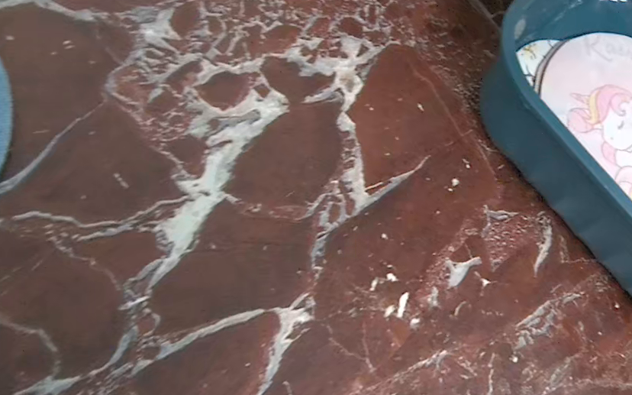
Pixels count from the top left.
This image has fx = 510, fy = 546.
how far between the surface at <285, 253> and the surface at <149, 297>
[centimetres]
Around 5.8 centimetres, point to point.
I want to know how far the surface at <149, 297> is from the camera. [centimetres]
26.1 centimetres or so.
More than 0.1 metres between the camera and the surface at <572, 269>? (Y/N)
Y
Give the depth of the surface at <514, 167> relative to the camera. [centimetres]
31.4 centimetres, roughly.
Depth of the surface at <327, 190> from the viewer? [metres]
Roughly 0.290 metres from the viewpoint.
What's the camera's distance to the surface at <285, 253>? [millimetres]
About 275 millimetres.
